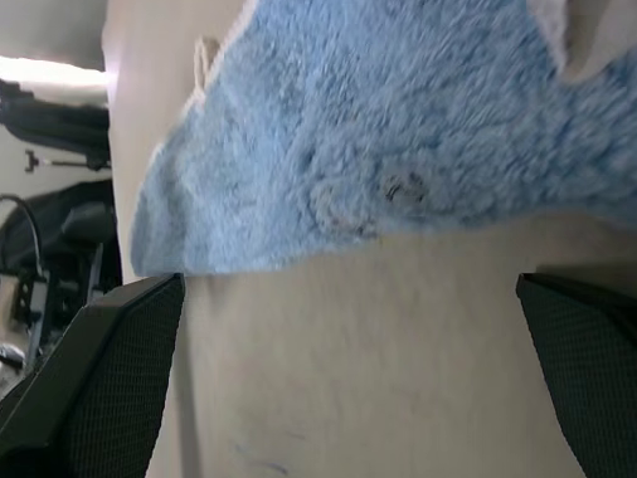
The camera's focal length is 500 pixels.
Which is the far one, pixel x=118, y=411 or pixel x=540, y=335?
Pixel x=540, y=335

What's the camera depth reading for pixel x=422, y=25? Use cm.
9.0 cm

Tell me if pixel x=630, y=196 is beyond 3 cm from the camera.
Yes

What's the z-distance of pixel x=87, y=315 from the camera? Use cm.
7.2 cm

